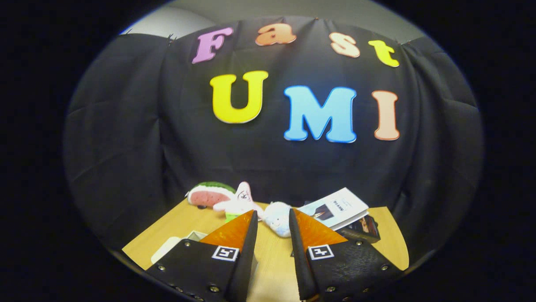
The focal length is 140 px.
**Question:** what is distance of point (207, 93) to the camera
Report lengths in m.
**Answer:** 0.780 meters.

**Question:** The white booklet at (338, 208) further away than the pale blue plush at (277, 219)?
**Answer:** no

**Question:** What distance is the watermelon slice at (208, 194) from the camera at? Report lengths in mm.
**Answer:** It's 629 millimeters away.

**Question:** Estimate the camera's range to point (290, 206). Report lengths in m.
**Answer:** It's 0.542 meters away.

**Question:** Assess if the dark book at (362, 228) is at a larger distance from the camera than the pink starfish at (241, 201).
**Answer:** no

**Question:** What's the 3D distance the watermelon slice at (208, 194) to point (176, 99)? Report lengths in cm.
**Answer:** I'd say 78.4 centimeters.

